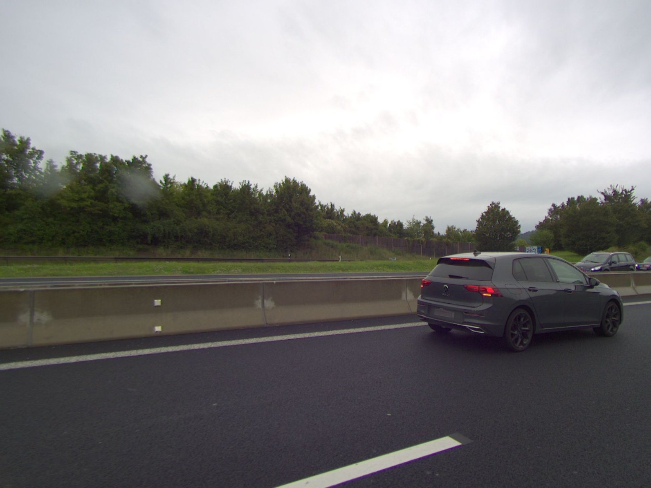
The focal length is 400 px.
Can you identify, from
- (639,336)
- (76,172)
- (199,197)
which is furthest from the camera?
(199,197)

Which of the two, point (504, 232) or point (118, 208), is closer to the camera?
point (118, 208)

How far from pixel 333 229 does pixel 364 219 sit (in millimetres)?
7268

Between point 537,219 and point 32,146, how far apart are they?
74.0 metres

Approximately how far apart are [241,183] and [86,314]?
167 feet

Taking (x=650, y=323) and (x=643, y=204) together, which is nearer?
(x=650, y=323)

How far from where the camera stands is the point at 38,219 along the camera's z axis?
39.1m

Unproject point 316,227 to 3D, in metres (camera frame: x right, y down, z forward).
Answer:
(-1.54, -2.69, 69.58)

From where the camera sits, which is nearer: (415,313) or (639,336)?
(415,313)

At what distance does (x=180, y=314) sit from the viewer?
688 cm

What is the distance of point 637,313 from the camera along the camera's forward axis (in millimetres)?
9449

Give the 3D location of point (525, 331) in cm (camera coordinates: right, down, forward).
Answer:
(304, 128, 605)

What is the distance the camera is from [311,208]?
5921 cm

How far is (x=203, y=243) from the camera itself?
49.2 meters

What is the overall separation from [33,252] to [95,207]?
6832 millimetres

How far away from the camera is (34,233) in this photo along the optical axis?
3869cm

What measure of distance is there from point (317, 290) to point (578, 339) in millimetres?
4720

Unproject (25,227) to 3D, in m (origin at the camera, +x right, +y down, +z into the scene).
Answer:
(-28.04, -1.43, 38.35)

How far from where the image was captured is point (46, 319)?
6.02m

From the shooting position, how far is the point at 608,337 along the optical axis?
679 cm

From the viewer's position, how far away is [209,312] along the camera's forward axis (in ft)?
23.3

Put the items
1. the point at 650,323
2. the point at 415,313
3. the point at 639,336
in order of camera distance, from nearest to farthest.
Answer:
the point at 415,313, the point at 639,336, the point at 650,323

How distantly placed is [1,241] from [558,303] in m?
45.1
